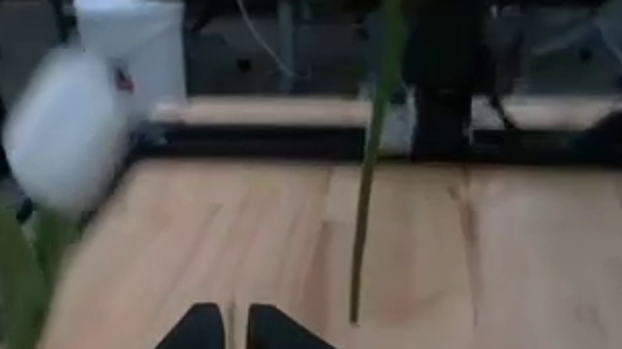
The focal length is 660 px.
Which is at a greater distance from the camera, the point at (90, 45) or the point at (417, 212)?
The point at (90, 45)
Which is at a greater distance from the camera, the point at (157, 258) or the point at (55, 242)?
The point at (157, 258)
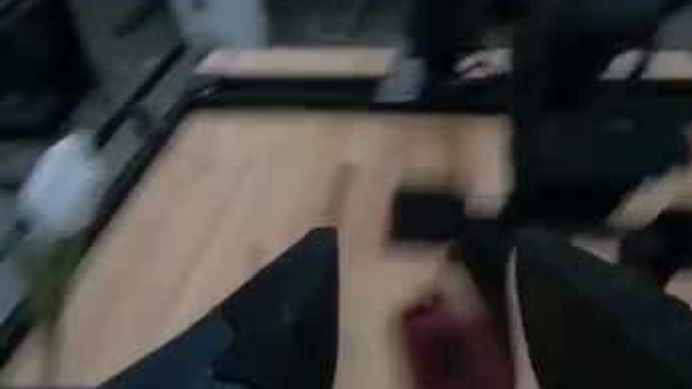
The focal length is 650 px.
Which is at a greater distance from the camera, the point at (165, 121) or the point at (628, 295)?
The point at (165, 121)
Which is at a greater distance from the camera, the point at (632, 247) or the point at (606, 301)?
The point at (632, 247)
